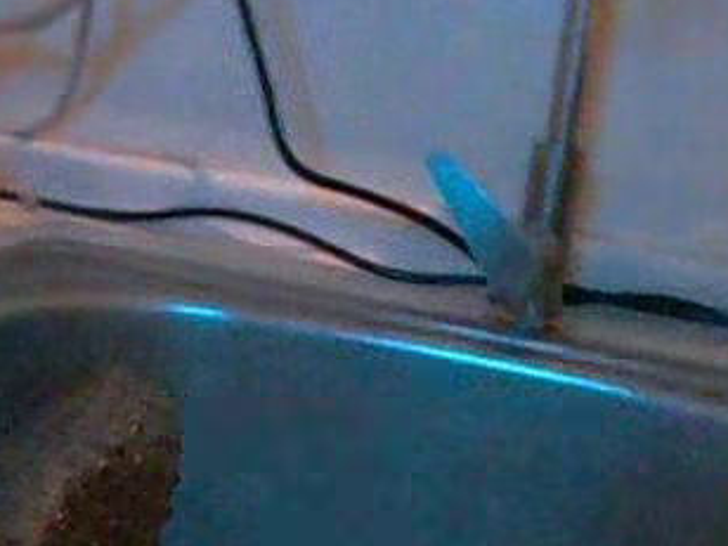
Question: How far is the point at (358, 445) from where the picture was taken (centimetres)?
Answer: 43.3cm

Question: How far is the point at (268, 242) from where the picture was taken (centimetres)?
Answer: 51.7cm

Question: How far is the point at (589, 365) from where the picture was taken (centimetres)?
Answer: 41.6cm

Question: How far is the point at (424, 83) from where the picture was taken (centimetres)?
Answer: 46.1cm

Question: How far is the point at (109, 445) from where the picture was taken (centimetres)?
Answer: 8.2cm

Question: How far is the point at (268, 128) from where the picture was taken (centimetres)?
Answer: 50.3cm

